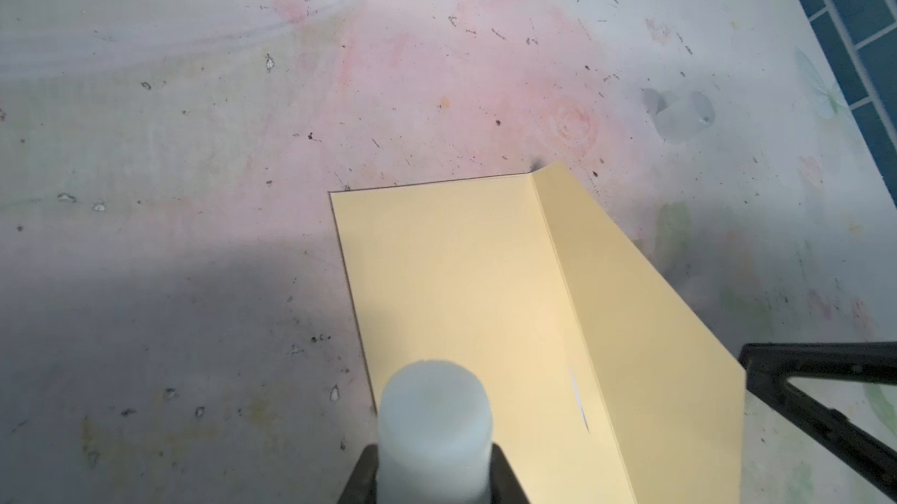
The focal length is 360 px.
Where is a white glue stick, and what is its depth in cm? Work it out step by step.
Location: (432, 429)
Edges: (378, 450), (491, 454)
Apparent size = sqrt((491 - 378)**2 + (454 - 450)**2) = 113 px
Real size ~ 2.2 cm
Distance from the camera = focal length * real size / apparent size = 360 * 2.2 / 113 = 7.0 cm
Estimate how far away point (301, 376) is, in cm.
13.4
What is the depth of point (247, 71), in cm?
15.7
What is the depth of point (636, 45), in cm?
27.9
